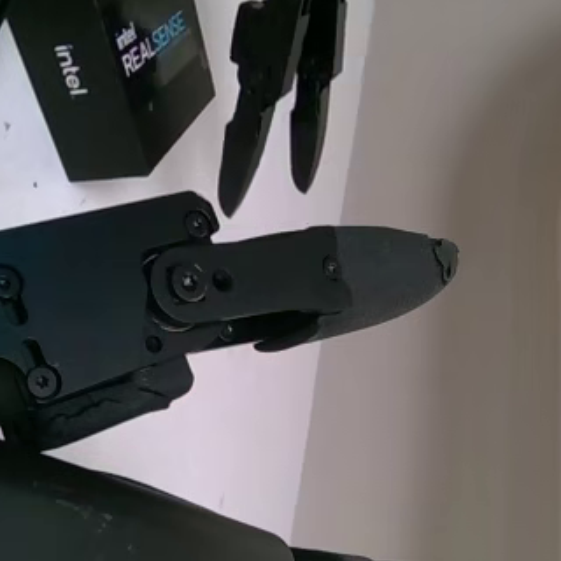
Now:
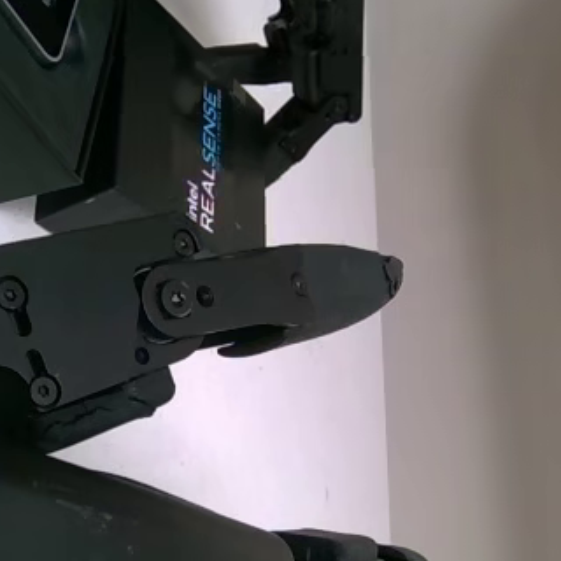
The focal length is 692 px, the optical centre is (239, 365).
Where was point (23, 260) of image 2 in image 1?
on the gripper
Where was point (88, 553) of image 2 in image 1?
on the gripper
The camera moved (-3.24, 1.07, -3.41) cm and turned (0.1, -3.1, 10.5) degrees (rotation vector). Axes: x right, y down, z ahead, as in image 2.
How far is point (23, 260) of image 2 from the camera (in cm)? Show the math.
Same point in image 1: it moves with the camera, so can't triangulate
Depth by eye ≈ 7.7 cm
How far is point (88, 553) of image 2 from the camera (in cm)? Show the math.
Same point in image 1: it moves with the camera, so can't triangulate
Depth by eye ≈ 6.8 cm
